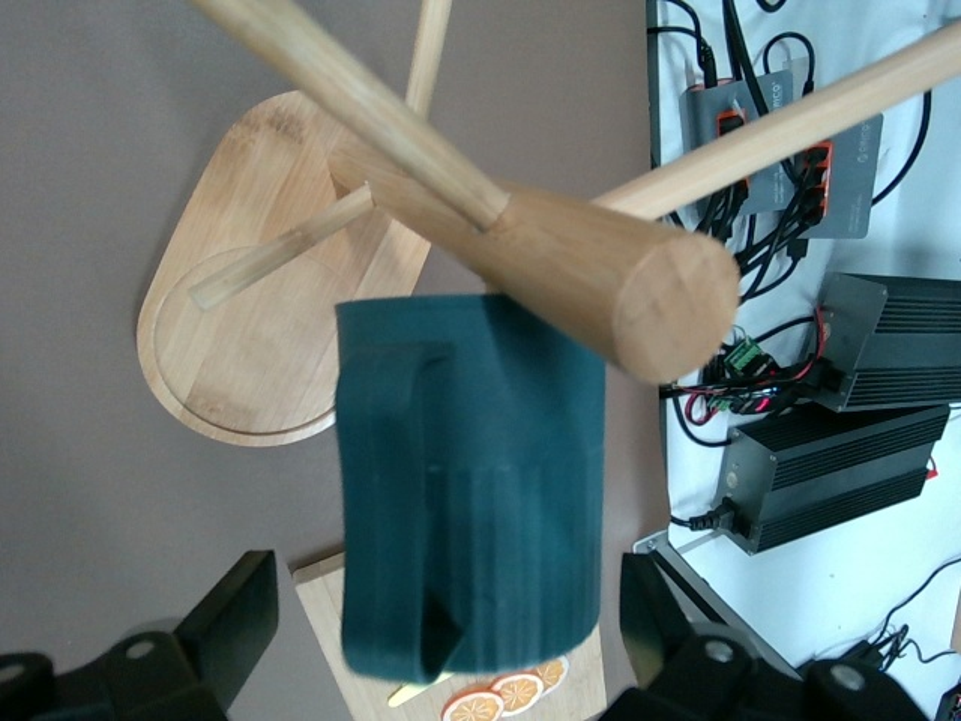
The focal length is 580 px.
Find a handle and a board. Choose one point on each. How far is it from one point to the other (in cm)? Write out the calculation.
Handle: pixel (401, 634), depth ≈ 12.5 cm
Board: pixel (578, 699), depth ≈ 60.2 cm
Difference in the image plane ≈ 31.1 cm
Depth difference = 60.2 - 12.5 = 47.7 cm
Straight-line distance = √(difference in the image plane² + depth difference²) = √(31.1² + 47.7²) = 56.9 cm
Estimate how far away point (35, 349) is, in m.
0.310
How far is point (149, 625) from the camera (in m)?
0.397
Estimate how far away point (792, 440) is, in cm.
53.3
